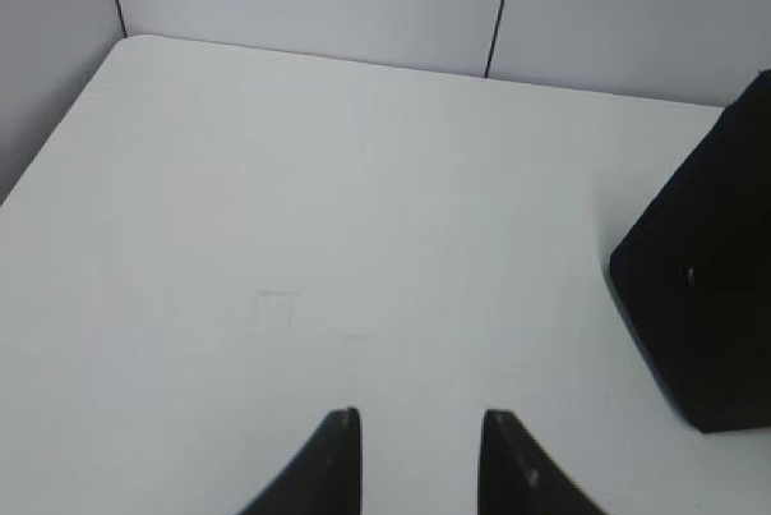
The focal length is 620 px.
If the gripper moves 160 mm in the direction it points, is it still short of the bag at (734, 274), or not?
(1) No
(2) Yes
Answer: (2) Yes
In which lateral direction, left or right, does the bag at (734, 274) sit relative to the gripper?
(1) left
(2) right
Answer: (2) right
